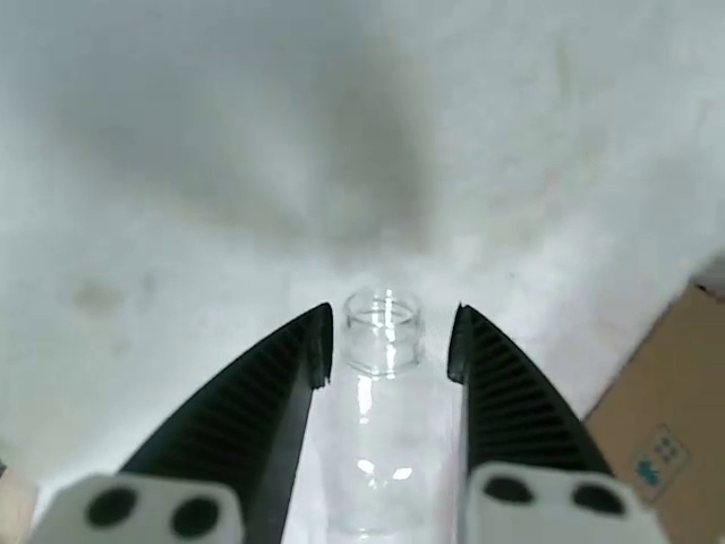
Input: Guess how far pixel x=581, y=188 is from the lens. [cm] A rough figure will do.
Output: 15 cm
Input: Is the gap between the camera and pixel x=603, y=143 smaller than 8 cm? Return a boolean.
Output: false
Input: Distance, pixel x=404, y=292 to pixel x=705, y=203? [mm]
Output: 96 mm
